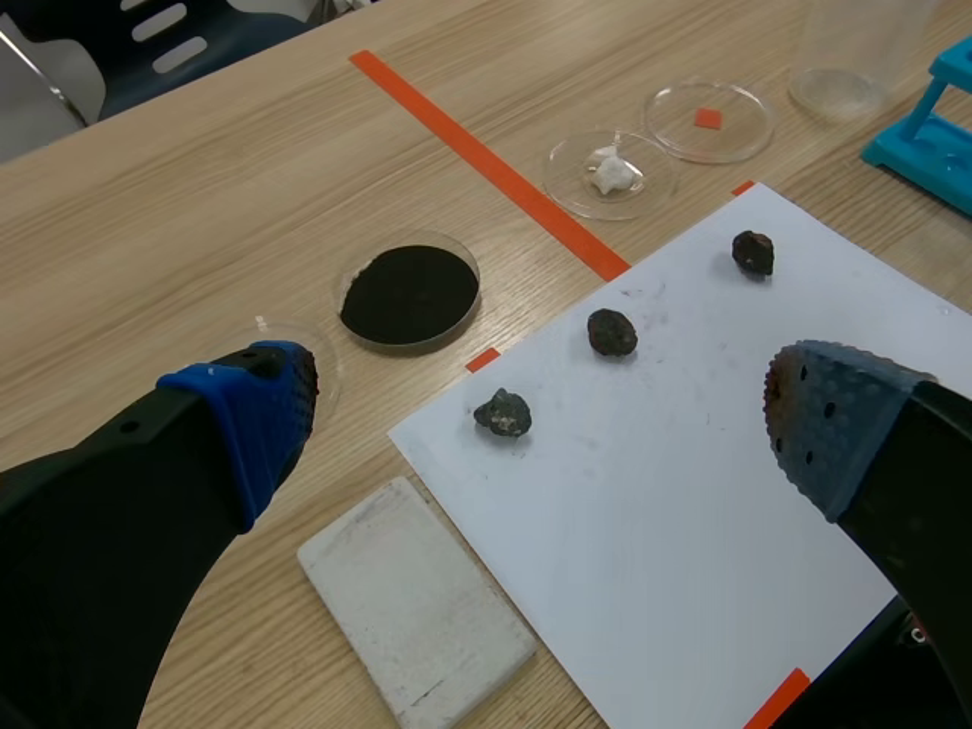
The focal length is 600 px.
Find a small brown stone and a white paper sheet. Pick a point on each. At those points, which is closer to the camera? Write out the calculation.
Small brown stone: at (751, 246), depth: about 34.8 cm
White paper sheet: at (643, 527), depth: about 28.0 cm
Comparison: 28.0 < 34.8
Answer: white paper sheet
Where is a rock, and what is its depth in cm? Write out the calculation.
Position in the image: (504, 413)
Edge pixels: (490, 401), (522, 433)
Span in the image = sqrt((522 - 490)^2 + (433 - 401)^2) = 45 px
Physical span: about 2.3 cm
Distance = focal length * physical span / span in the image = 600 * 2.3 / 45 = 30.7 cm
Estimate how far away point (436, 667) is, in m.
0.242
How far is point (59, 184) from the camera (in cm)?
44.6
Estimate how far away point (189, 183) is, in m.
0.436
